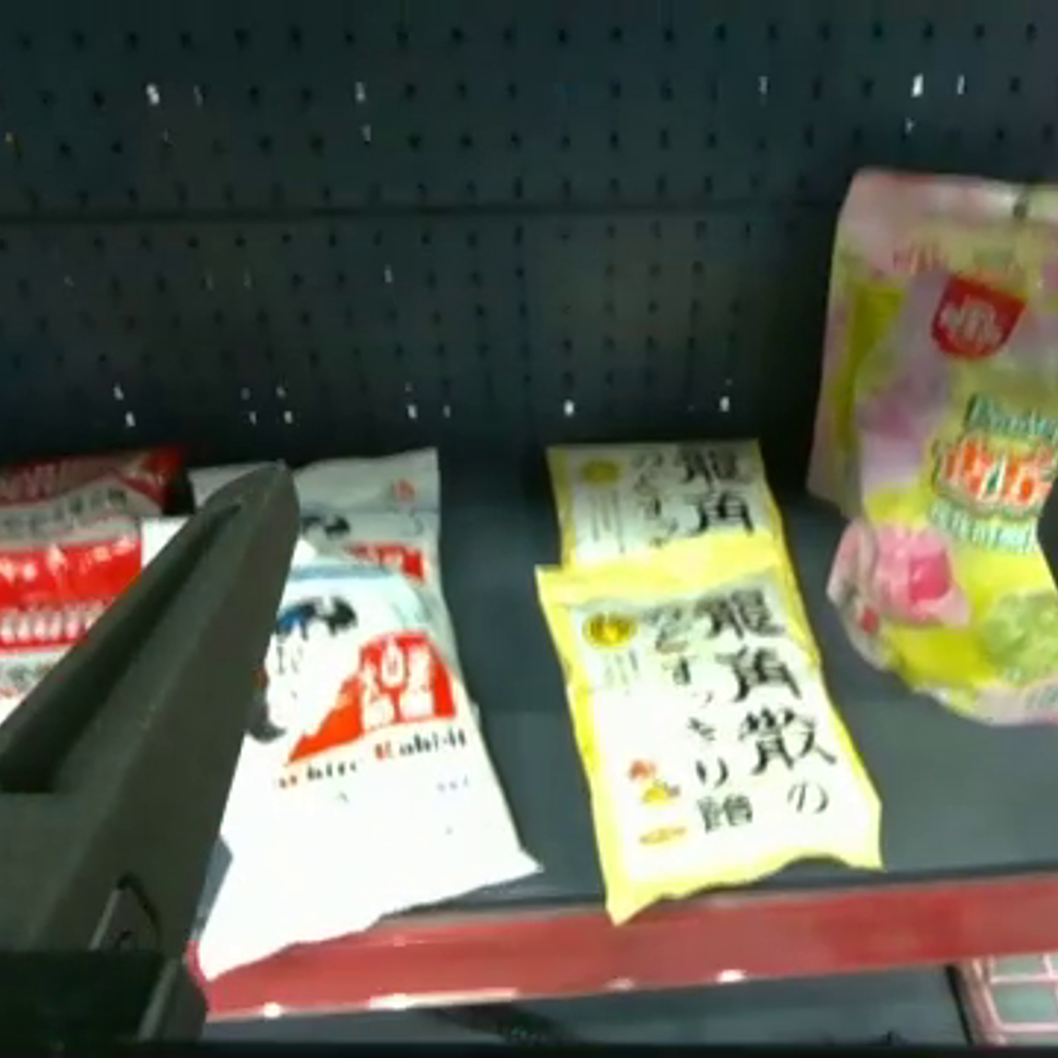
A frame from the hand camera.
xyz of the green-pink pouch relative to the camera, in m, axes x right, y forward, z up.
[0.141, 0.356, 0.048]

